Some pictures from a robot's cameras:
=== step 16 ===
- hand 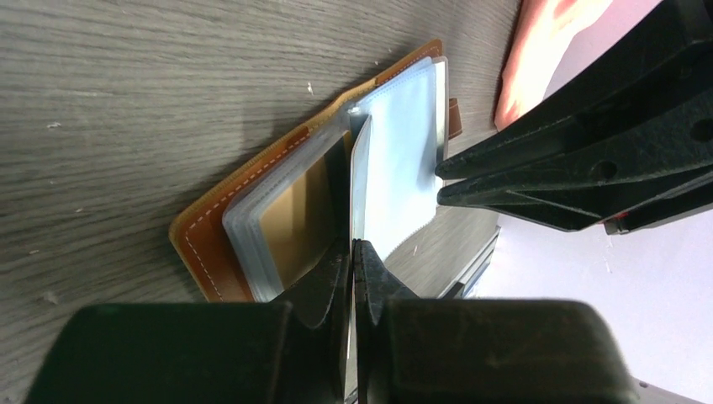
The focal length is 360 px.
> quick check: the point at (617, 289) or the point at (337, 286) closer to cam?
Between the point at (337, 286) and the point at (617, 289), the nearer to the camera turns out to be the point at (337, 286).
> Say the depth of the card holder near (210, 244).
Seen from the camera, the card holder near (210, 244) lies at a depth of 10.3 centimetres.
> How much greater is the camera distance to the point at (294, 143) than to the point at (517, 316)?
Along the optical axis, the point at (294, 143) is offset behind the point at (517, 316) by 8.9 centimetres.
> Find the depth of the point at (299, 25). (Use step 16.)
The point at (299, 25) sits 11.7 centimetres from the camera.
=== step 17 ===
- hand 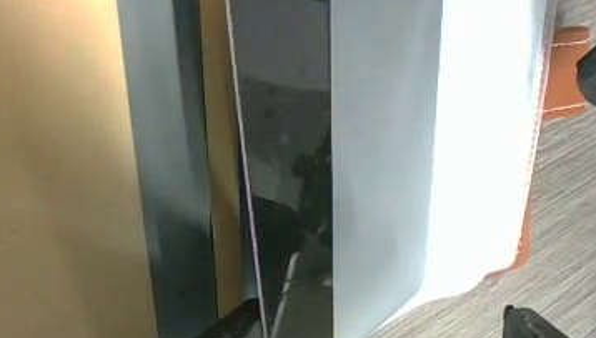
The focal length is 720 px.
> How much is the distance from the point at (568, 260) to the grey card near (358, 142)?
The distance separating the point at (568, 260) and the grey card near (358, 142) is roughly 12.5 centimetres.
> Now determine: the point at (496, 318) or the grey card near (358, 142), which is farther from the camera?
Of the point at (496, 318) and the grey card near (358, 142), the one farther from the camera is the point at (496, 318).
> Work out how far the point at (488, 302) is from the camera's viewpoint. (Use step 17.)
Looking through the camera, the point at (488, 302) is about 21.4 centimetres away.
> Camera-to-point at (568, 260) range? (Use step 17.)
The camera is separated from the point at (568, 260) by 23.4 centimetres.
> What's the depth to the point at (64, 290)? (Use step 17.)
In camera coordinates, the point at (64, 290) has a depth of 12.6 centimetres.
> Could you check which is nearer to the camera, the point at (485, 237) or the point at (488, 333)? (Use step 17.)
Between the point at (485, 237) and the point at (488, 333), the one that comes first in depth is the point at (485, 237).
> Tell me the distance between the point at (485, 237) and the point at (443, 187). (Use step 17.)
The estimated distance from the point at (443, 187) to the point at (485, 237) is 2.6 centimetres.
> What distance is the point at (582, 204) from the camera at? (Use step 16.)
Along the camera's viewing axis, the point at (582, 204) is 17.8 centimetres out.
